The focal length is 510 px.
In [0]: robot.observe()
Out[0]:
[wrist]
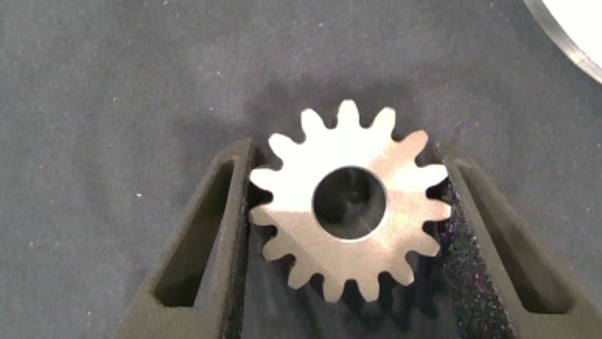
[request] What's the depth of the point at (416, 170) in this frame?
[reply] 10.8 cm.
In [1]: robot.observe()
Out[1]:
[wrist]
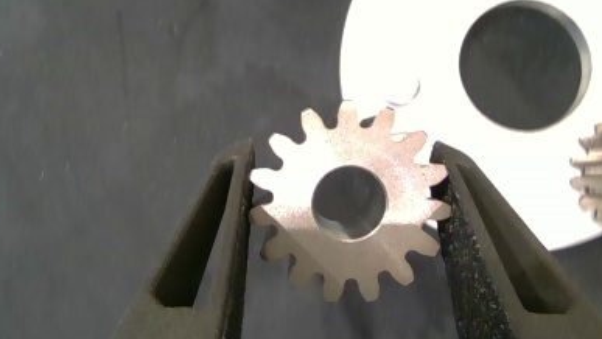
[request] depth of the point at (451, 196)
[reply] 10.5 cm.
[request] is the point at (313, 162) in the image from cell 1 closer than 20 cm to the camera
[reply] Yes.
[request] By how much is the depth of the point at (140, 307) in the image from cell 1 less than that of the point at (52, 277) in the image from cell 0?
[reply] 5.2 cm.
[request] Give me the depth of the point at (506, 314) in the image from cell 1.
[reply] 7.6 cm.
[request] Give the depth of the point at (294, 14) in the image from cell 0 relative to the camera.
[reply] 12.6 cm.
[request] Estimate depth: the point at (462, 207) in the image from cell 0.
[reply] 9.8 cm.
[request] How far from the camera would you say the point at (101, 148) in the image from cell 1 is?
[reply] 19.5 cm.
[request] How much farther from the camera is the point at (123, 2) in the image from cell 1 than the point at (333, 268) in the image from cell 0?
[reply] 9.3 cm.
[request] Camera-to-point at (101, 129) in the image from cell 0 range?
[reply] 12.5 cm.
